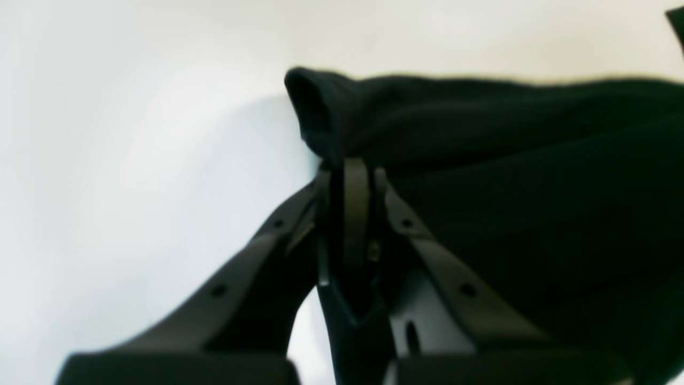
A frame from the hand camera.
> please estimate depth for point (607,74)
0.233 metres
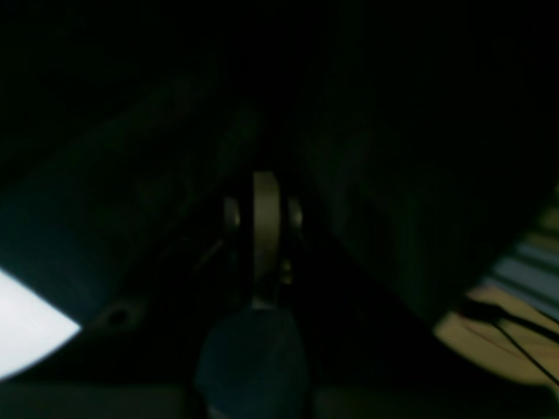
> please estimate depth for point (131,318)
0.058 metres
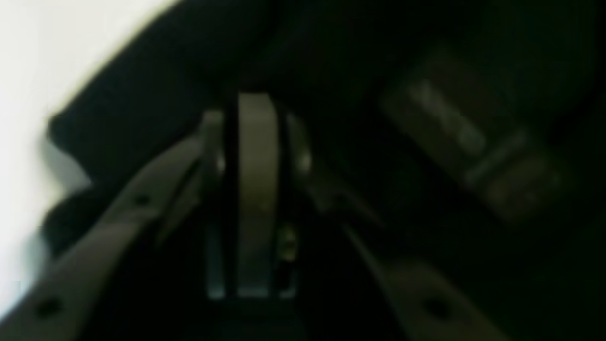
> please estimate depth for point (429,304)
0.064 metres
